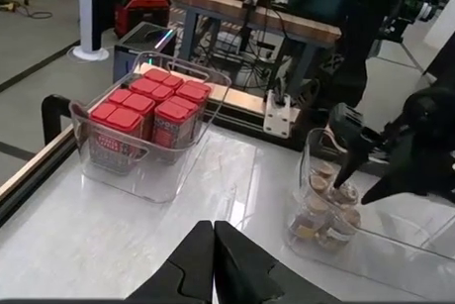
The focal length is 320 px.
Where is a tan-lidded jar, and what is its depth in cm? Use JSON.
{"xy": [313, 216], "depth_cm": 43.4}
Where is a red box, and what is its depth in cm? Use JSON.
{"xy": [138, 103], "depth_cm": 48.2}
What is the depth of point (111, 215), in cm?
42.5
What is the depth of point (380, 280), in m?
0.42
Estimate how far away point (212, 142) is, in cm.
59.2
